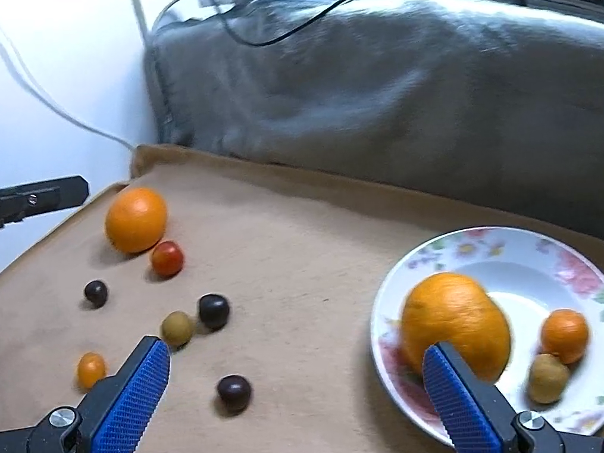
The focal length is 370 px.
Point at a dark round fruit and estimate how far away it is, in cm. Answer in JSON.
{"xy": [213, 308], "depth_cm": 27.1}
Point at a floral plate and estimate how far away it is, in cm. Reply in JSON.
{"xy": [534, 275], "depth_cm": 23.2}
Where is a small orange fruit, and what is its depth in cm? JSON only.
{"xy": [563, 335], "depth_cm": 17.4}
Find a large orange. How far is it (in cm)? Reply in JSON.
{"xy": [447, 308], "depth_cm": 16.9}
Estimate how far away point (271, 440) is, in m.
0.198
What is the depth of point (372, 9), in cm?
26.1
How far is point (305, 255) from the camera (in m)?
0.322
